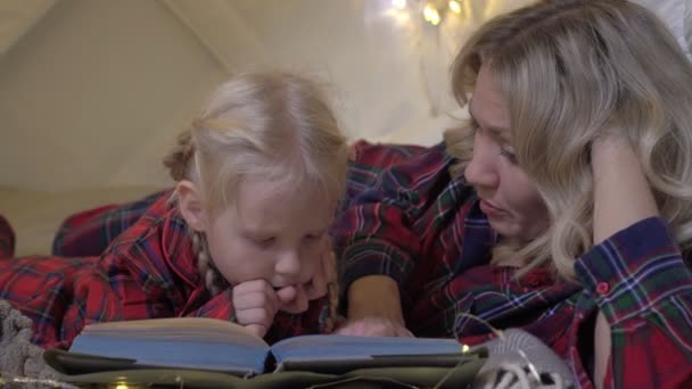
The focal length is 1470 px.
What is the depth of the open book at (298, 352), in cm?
112.2
